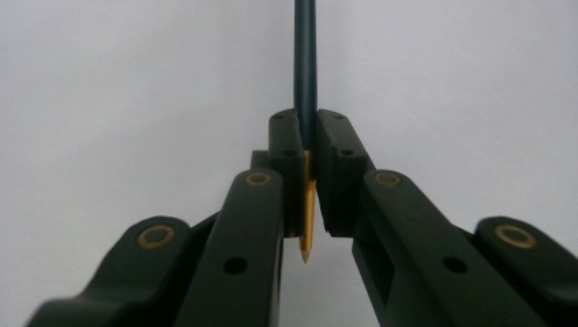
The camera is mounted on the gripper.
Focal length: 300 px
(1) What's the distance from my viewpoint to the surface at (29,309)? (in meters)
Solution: I'd say 0.128 meters.
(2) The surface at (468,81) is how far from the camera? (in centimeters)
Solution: Looks like 14.4 centimeters.
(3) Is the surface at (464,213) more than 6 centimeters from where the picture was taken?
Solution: yes
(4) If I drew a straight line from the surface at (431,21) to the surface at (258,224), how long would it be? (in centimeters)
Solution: Roughly 13.8 centimeters in a straight line.
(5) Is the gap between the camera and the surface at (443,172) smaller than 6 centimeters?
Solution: no
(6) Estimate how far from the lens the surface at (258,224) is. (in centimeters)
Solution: About 6.1 centimeters from the camera.
